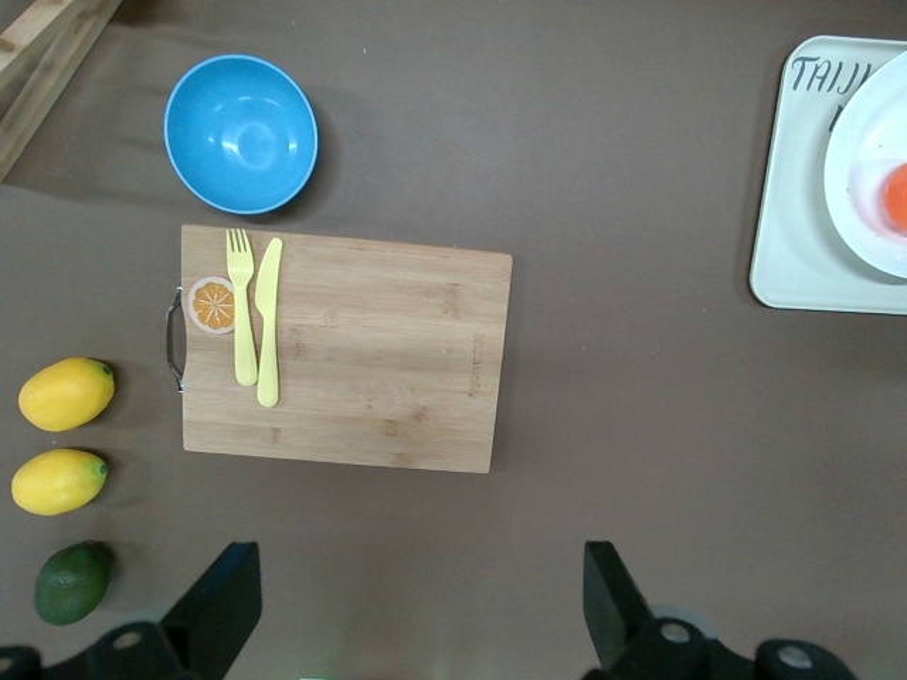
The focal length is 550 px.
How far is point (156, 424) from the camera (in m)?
0.588
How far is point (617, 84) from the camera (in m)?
0.537
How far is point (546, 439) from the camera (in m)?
0.608
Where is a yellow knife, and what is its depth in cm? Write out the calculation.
Pixel: (265, 284)
Edges: (265, 405), (269, 245)
Size in the image = sqrt((269 - 265)^2 + (405 - 245)^2) = 160 px
Physical size ≈ 16.5 cm
Distance from the camera = focal length * physical size / size in the image = 550 * 16.5 / 160 = 56.7 cm
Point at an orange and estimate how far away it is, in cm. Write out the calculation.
Pixel: (213, 291)
Edges: (211, 276), (211, 332)
Size in the image = 332 - 276 = 56 px
Physical size ≈ 5.6 cm
Distance from the camera = focal length * physical size / size in the image = 550 * 5.6 / 56 = 55.0 cm
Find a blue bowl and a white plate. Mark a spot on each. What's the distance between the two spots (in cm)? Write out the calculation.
Blue bowl: pixel (241, 131), depth ≈ 52.1 cm
White plate: pixel (868, 145), depth ≈ 55.6 cm
Offset across the image ≈ 62.5 cm
Depth offset = 55.6 - 52.1 = 3.5 cm
Total distance = sqrt(offset across the image^2 + depth offset^2) = sqrt(62.5^2 + 3.5^2) = 62.6 cm
